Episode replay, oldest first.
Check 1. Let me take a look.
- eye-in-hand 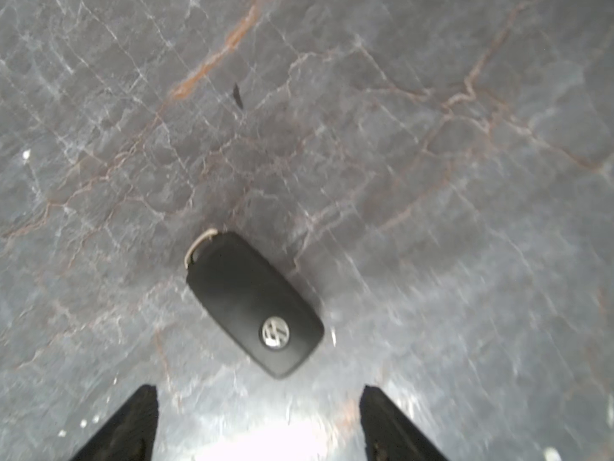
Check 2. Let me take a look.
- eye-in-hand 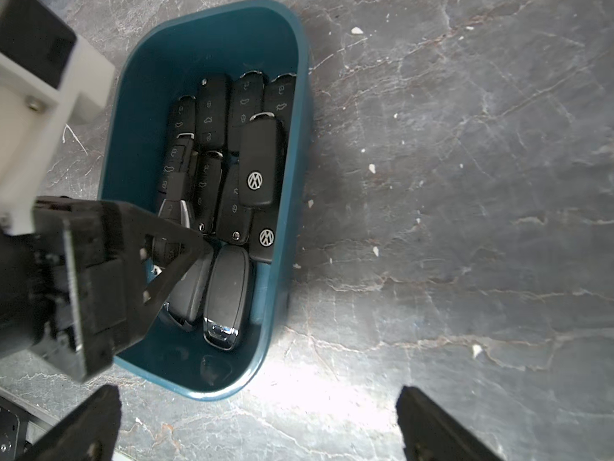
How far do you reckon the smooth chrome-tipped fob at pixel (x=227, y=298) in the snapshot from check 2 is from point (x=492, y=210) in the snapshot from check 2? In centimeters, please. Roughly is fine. ~19 centimeters.
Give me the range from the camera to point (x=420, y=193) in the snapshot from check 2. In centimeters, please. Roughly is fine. ~21 centimeters.
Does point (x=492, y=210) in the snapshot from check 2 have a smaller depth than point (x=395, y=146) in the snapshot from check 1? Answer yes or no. No.
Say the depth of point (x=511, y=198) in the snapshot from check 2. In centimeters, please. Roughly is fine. ~20 centimeters.
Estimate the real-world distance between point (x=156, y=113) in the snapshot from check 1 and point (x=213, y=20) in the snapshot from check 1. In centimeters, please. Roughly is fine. ~5 centimeters.
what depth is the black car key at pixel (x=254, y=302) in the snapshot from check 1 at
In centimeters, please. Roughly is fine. ~12 centimeters.
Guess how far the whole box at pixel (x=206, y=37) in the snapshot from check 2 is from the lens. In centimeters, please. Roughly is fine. ~22 centimeters.
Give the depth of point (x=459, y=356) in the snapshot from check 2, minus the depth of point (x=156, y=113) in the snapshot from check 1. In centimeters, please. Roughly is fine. 7 centimeters.
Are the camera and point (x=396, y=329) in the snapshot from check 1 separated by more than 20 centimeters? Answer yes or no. No.
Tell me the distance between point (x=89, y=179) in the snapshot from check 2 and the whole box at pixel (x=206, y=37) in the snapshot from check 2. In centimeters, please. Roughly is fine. ~22 centimeters.
